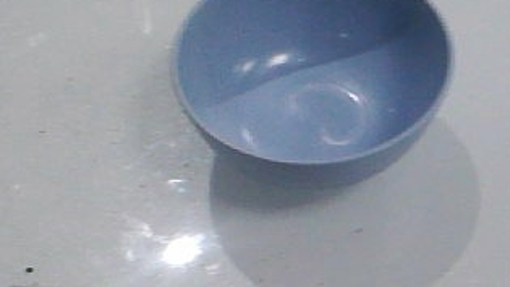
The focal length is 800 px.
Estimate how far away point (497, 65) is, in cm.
44.7
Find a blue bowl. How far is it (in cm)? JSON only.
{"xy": [314, 62], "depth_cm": 43.8}
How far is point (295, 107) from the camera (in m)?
0.425
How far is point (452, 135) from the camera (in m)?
0.420
